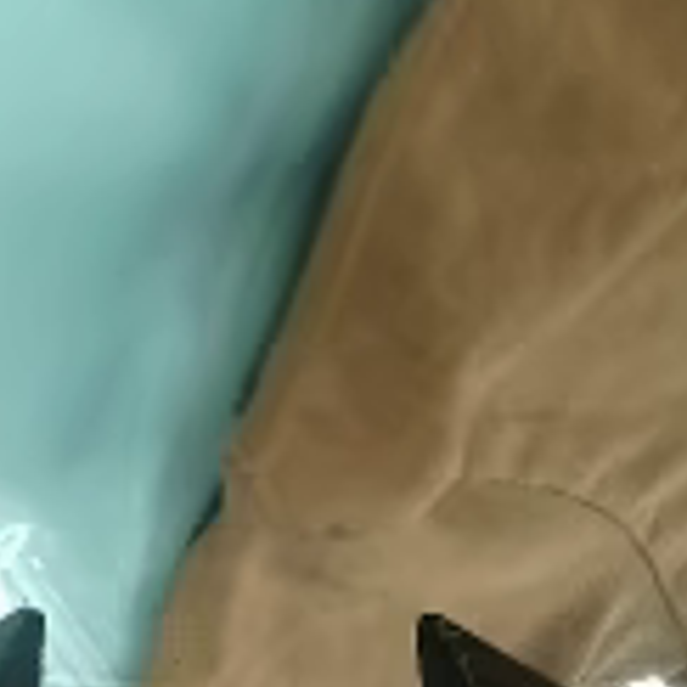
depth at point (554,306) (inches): 9.7
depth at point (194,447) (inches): 8.2
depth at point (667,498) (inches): 12.7
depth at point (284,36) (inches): 6.7
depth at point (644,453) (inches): 12.1
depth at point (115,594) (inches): 8.6
